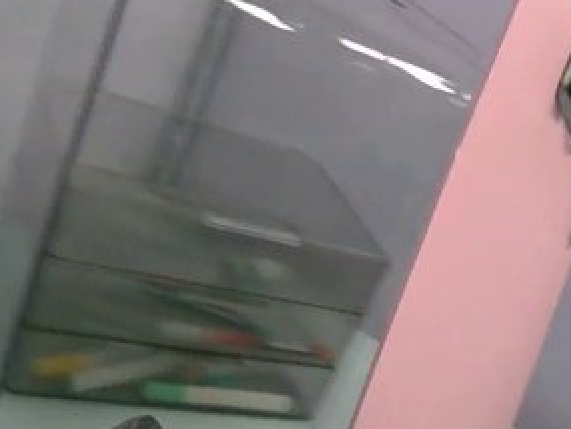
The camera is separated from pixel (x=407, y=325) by sixteen centimetres.
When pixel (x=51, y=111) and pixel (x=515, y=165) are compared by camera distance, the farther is pixel (x=51, y=111).
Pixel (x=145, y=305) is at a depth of fifty-nine centimetres.
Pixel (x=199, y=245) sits fifty-nine centimetres from the camera.
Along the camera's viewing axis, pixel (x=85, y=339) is fifty-nine centimetres out.
